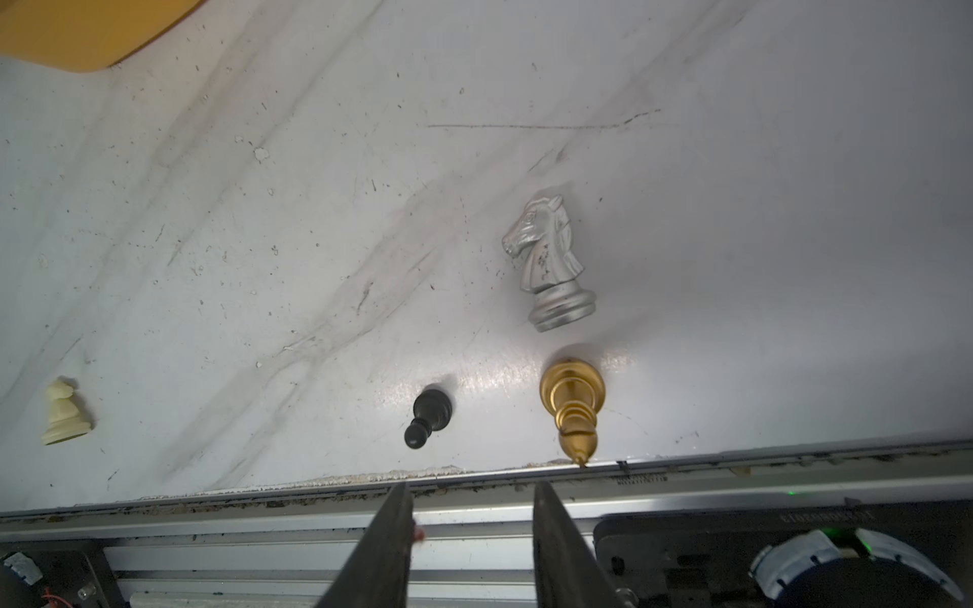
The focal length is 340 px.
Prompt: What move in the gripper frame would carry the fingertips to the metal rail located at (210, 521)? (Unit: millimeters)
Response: The fingertips will meet the metal rail located at (210, 521) after a gripper-frame move of 196 mm to the left, 160 mm down and 95 mm forward.

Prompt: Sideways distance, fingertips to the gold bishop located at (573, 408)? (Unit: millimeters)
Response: About 39 mm to the right, I think.

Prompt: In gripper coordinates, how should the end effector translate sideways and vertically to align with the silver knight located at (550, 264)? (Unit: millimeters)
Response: It's 33 mm to the right and 35 mm up in the gripper's frame.

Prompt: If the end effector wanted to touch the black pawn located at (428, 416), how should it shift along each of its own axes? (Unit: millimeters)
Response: The hand-frame displacement from the fingertips to the black pawn located at (428, 416) is 24 mm to the left, 38 mm down and 69 mm forward.

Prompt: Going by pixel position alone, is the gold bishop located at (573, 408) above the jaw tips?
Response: Yes.

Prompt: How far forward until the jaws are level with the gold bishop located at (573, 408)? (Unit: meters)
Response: Looks like 0.041 m.

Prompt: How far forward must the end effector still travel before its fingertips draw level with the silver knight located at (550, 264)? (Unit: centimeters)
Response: 8.1 cm.

